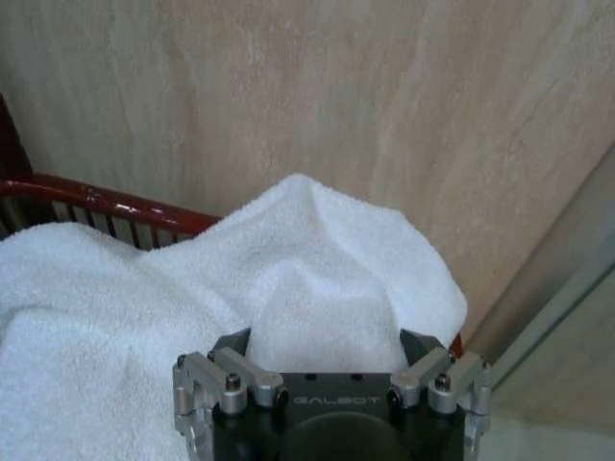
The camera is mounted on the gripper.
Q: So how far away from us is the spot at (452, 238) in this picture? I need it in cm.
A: Approximately 28 centimeters
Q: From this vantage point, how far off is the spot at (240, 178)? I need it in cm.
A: Approximately 28 centimeters
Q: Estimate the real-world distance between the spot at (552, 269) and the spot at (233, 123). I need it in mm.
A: Approximately 295 millimeters
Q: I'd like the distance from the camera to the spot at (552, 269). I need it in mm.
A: Approximately 275 millimeters
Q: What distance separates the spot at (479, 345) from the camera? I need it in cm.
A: Approximately 35 centimeters
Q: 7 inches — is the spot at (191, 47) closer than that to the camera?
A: No
